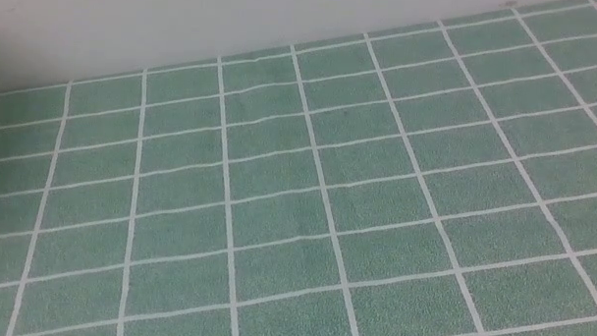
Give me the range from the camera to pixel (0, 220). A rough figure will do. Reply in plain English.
Relative to the camera, pixel (0, 220) sits at a depth of 44cm.

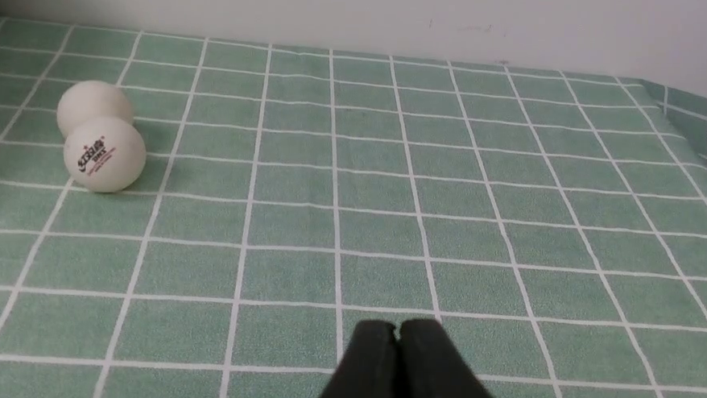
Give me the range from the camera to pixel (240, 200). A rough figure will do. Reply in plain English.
Relative to the camera, pixel (240, 200) sits at a depth of 40cm.

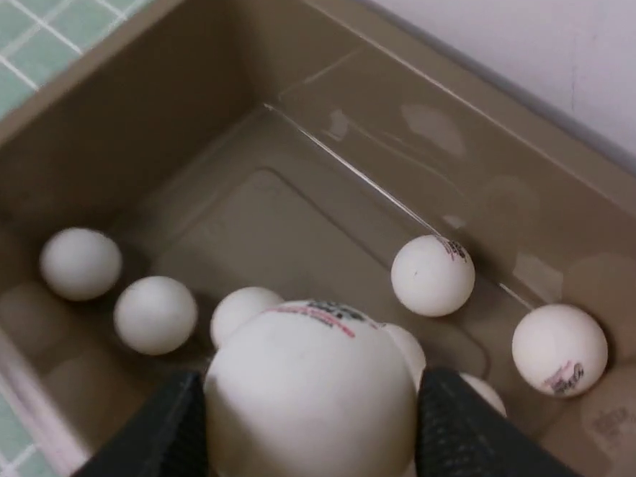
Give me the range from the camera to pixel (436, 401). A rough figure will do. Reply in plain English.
Relative to the camera, pixel (436, 401) sits at a depth of 10cm.

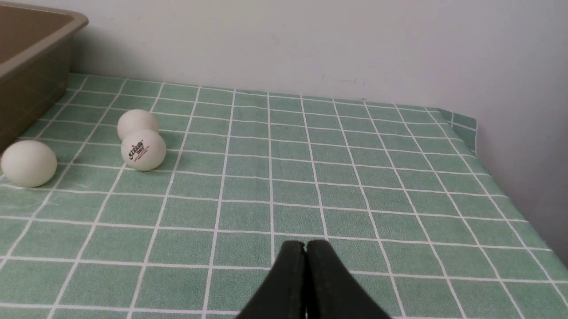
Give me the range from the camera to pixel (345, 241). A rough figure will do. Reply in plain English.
Relative to the camera, pixel (345, 241) sits at a depth of 34cm.

